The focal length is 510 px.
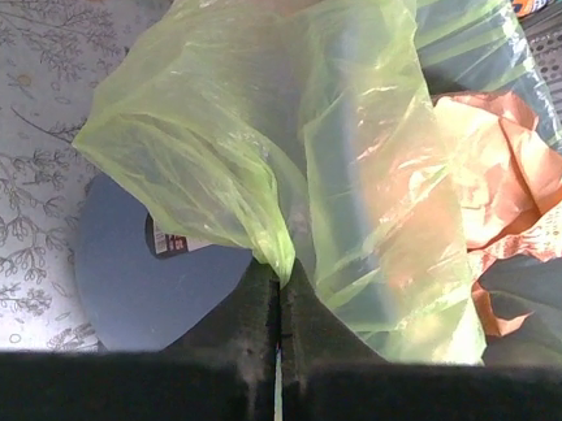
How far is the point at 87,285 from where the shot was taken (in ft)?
1.124

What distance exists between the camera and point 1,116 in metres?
0.345

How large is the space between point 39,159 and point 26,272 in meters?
0.081

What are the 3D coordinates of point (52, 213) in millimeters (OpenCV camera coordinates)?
(-162, 2, 357)

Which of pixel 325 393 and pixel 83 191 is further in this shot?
pixel 83 191

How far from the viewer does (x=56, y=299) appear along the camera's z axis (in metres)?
0.347

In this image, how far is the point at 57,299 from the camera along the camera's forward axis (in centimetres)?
34.8

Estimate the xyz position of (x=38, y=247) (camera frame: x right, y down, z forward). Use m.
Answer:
(-0.166, 0.025, 0.346)

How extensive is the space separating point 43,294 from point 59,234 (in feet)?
0.140

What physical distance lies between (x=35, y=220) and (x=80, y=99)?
10.2cm

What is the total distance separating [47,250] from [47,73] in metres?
0.132

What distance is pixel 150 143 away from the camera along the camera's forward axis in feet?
0.466

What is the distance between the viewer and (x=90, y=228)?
0.345 m

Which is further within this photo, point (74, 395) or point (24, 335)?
point (24, 335)

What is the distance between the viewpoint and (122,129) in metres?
0.144

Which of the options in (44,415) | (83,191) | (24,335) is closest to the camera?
(44,415)

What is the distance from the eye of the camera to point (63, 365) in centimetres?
3.4

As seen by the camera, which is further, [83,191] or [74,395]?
[83,191]

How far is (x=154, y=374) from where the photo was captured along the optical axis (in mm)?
34

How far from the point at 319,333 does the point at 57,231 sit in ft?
1.031

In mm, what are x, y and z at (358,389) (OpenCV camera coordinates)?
(5, 12, 34)

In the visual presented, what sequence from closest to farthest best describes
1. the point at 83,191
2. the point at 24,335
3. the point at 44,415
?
the point at 44,415 → the point at 24,335 → the point at 83,191

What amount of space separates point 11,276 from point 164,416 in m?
0.345
